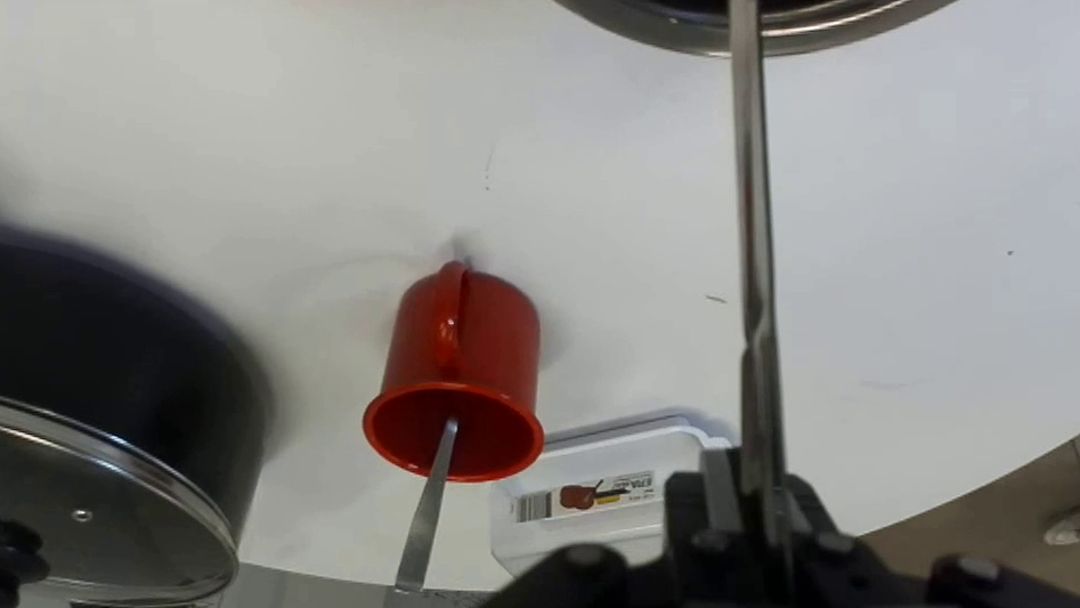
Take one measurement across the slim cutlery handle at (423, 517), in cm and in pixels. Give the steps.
Real span ~ 9.4 cm
Edges: (407, 592), (445, 423)
Span in pixels = sqrt((445 - 407)**2 + (592 - 423)**2) = 173 px
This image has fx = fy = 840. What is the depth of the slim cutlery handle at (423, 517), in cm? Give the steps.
Depth = focal length * real span / span in pixels = 840 * 9.4 / 173 = 45.6 cm
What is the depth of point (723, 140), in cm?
36.3
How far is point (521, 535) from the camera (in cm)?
53.2
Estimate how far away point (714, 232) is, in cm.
40.5
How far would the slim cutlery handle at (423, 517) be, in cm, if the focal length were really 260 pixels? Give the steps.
Depth = focal length * real span / span in pixels = 260 * 9.4 / 173 = 14.1 cm
